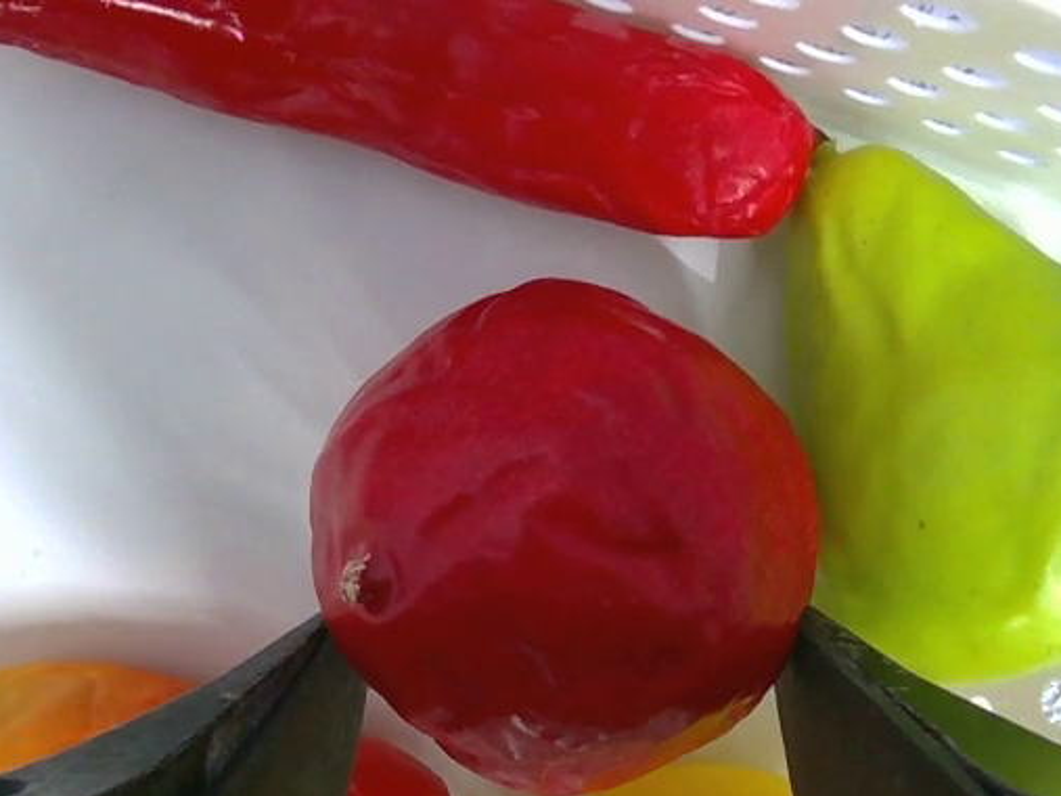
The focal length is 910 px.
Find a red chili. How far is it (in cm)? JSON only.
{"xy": [543, 103], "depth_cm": 13.3}
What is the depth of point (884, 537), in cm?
13.6
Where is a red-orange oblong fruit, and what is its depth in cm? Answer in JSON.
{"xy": [568, 493], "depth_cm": 10.4}
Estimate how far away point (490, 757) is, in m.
0.113
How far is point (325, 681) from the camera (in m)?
0.124
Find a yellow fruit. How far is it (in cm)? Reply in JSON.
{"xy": [7, 717], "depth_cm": 16.0}
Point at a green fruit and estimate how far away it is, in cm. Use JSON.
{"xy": [1030, 434], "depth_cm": 12.9}
